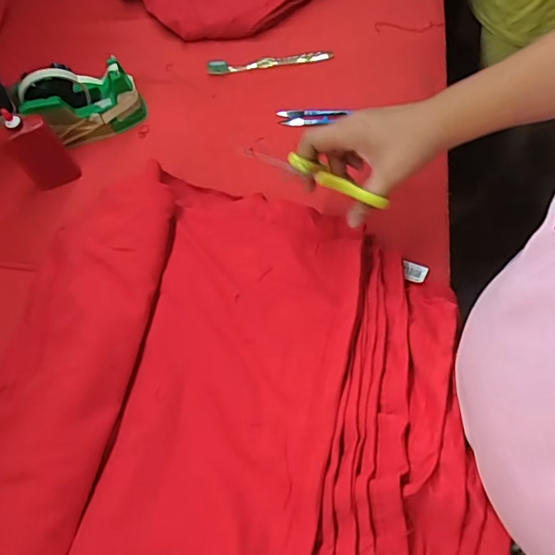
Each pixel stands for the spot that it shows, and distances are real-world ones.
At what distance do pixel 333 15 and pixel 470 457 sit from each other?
2.054 ft

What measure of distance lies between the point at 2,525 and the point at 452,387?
0.406m

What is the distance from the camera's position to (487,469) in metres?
0.356

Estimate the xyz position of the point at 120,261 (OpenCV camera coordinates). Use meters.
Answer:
(-0.155, -0.015, 0.472)

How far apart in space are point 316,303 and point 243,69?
0.396 metres

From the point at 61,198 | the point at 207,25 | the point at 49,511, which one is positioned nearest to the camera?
the point at 49,511

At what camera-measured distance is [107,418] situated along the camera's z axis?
434 millimetres

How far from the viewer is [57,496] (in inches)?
16.15

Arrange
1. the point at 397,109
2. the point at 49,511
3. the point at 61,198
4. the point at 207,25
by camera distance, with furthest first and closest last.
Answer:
the point at 207,25, the point at 61,198, the point at 397,109, the point at 49,511

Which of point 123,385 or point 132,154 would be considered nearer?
point 123,385

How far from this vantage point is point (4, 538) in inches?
15.87

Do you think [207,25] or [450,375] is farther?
[207,25]

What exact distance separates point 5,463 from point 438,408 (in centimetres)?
39.5

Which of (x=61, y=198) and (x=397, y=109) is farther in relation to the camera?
(x=61, y=198)

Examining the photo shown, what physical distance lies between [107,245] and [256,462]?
0.837 feet

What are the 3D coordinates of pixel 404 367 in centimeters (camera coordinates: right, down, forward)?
(11.8, 8.4, 44.6)

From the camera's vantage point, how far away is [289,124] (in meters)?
0.652

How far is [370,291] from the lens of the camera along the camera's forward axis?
496 millimetres

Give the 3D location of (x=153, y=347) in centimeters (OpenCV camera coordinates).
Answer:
(-12.1, 6.8, 46.6)

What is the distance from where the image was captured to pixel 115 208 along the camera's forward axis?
0.495 m

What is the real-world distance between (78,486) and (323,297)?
28.0 cm

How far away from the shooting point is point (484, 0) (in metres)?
0.899

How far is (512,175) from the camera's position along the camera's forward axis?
4.963 ft
